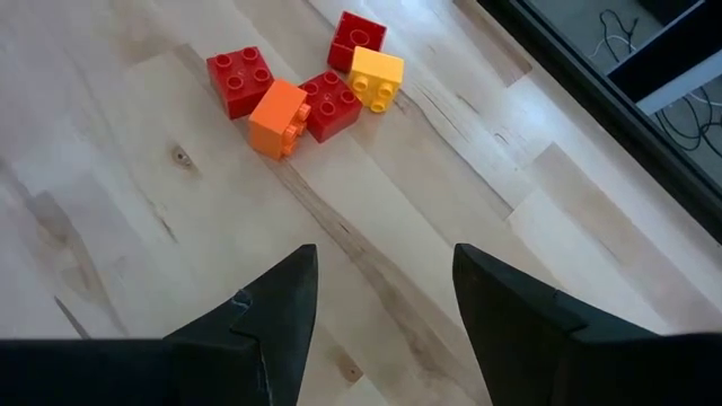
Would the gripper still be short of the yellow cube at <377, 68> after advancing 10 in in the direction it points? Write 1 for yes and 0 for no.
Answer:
0
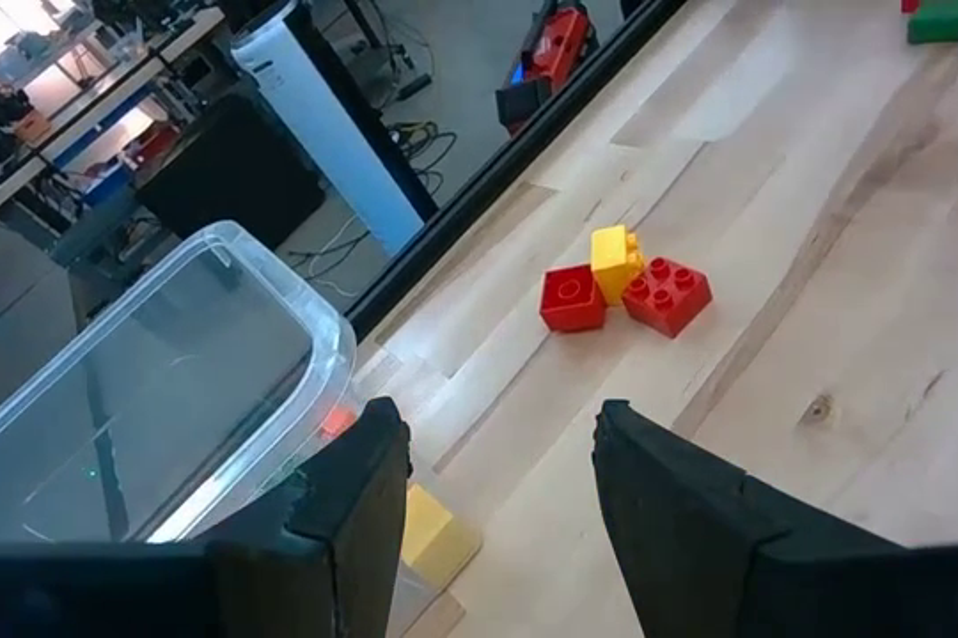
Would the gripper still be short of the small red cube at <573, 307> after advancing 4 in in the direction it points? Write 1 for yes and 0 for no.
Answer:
1
